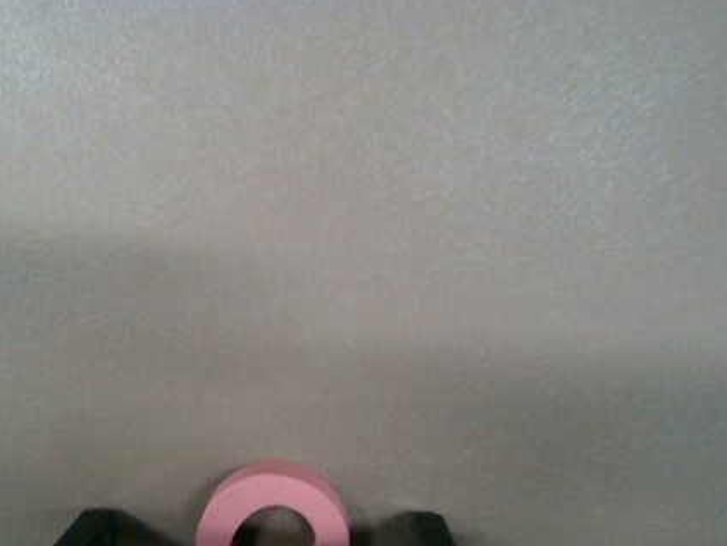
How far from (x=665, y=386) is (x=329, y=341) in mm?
73

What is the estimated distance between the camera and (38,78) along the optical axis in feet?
0.43

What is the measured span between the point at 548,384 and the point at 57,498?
10.9 centimetres

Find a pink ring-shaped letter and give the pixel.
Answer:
[273,536]

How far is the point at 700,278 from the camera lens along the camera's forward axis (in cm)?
14.6

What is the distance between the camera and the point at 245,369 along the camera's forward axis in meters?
0.14

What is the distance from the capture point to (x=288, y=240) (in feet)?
0.45

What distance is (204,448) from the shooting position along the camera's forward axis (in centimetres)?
14.0

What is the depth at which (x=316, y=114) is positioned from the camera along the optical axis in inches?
5.39

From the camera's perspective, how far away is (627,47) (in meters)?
0.14

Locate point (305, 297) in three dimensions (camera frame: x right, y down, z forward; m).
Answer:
(-0.012, 0.005, 0.139)

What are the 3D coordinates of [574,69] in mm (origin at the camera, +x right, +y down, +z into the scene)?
(42, -41, 140)

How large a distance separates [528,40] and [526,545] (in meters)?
0.11

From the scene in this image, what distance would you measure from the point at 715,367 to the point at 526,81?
7.3cm

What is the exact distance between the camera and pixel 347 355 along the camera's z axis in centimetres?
14.1
